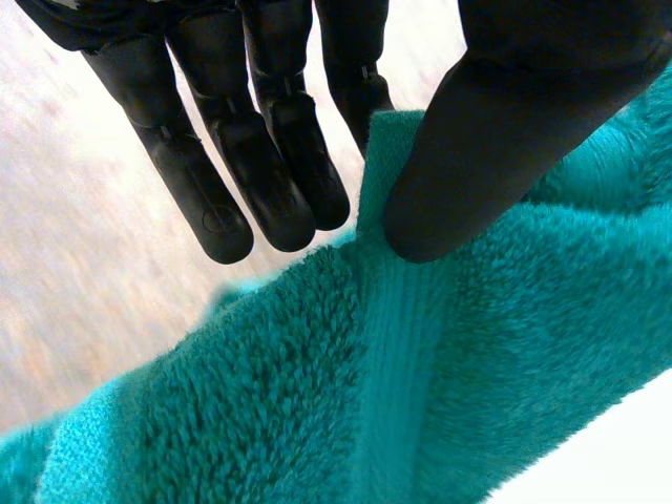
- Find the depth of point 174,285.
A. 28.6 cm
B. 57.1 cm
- B
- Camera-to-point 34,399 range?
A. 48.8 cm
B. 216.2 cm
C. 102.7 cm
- A
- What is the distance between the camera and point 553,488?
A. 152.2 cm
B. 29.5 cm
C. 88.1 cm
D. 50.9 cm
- D
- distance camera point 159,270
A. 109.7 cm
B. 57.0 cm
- B
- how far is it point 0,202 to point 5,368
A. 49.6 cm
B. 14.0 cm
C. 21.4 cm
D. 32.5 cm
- C
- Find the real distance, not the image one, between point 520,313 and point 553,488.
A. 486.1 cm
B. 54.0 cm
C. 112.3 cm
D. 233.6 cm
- B
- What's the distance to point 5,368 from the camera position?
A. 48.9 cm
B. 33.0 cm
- A
